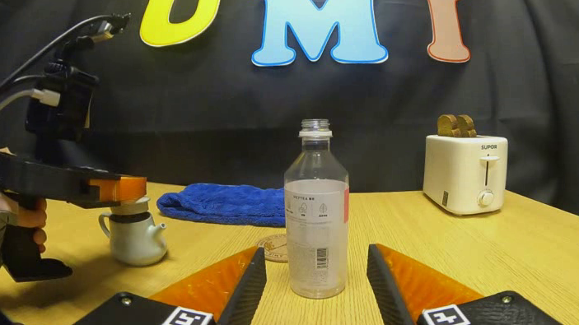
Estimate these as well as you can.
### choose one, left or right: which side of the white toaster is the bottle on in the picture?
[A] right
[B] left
[B] left

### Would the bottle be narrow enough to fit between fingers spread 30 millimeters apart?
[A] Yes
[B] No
[B] No

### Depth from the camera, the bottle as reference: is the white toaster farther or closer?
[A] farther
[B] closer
[A] farther

